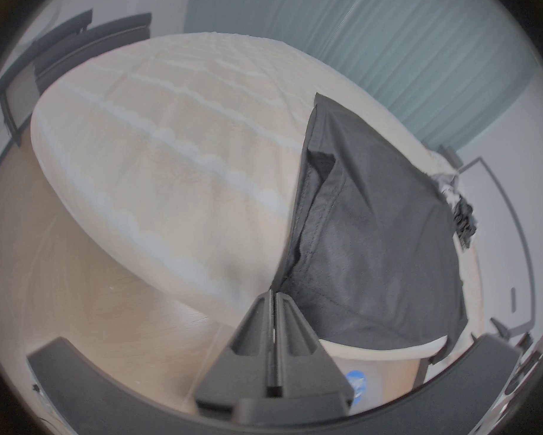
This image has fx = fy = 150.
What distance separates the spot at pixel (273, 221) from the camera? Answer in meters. 0.116 meters.
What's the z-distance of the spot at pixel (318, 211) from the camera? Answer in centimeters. 12.8 centimeters.
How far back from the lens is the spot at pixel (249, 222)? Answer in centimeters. 10.8 centimeters.
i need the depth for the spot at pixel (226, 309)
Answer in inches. 3.7 inches.
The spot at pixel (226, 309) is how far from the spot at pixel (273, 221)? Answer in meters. 0.072 meters.
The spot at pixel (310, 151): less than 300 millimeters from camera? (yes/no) Yes.
